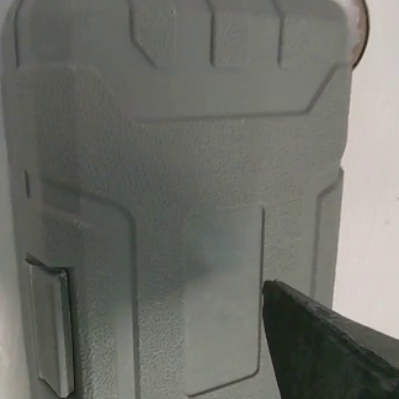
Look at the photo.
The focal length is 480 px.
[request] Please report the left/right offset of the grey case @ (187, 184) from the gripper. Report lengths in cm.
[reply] 2.0 centimeters right
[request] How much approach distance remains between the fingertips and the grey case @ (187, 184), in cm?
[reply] 2.2 centimeters
